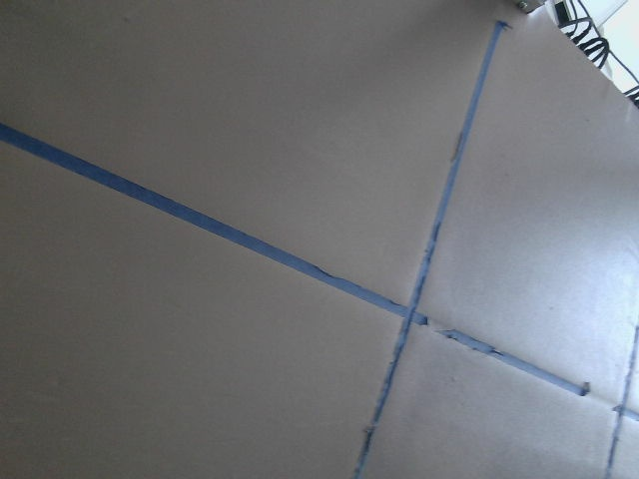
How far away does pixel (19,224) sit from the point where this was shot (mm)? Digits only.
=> 291
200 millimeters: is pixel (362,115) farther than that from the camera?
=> yes
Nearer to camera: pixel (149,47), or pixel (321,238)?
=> pixel (149,47)
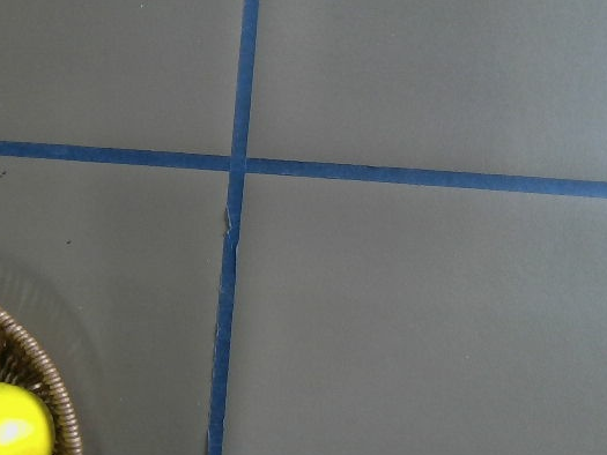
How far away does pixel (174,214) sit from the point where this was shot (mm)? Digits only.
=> 351
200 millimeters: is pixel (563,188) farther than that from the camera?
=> yes
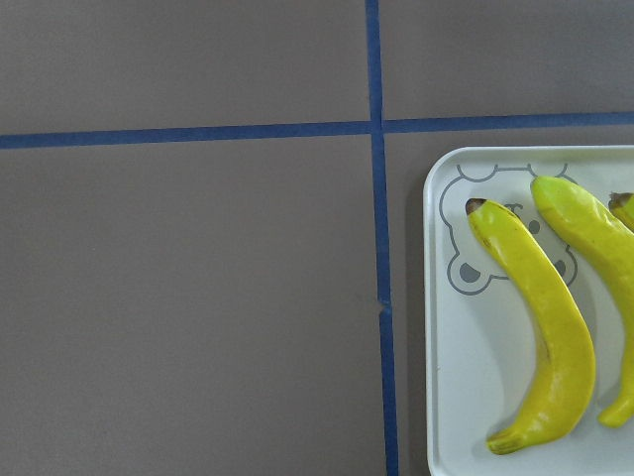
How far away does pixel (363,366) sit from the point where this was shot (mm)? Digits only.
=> 352
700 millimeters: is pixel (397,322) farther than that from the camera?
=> no
